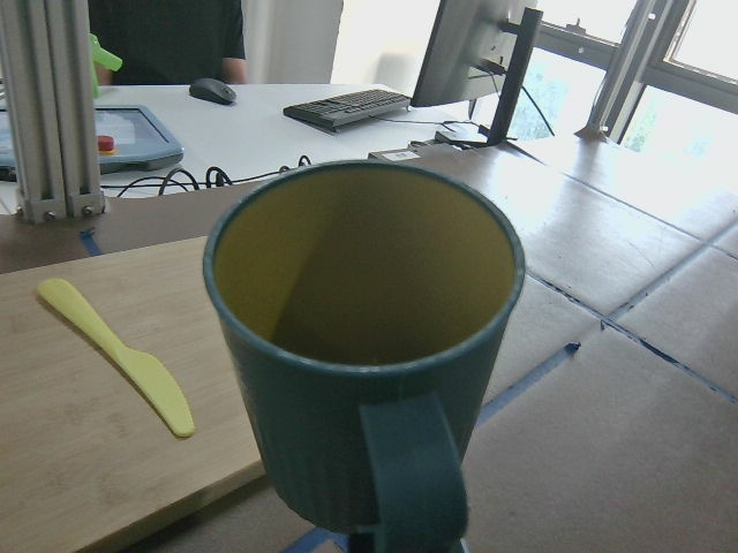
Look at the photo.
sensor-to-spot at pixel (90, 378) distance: 332 mm
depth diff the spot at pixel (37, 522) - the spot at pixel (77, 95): -191 mm
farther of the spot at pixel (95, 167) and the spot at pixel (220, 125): the spot at pixel (220, 125)
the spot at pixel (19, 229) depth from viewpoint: 463 mm
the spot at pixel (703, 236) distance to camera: 869 mm
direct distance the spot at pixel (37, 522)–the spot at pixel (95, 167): 334 mm
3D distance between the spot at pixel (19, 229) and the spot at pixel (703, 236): 939 mm
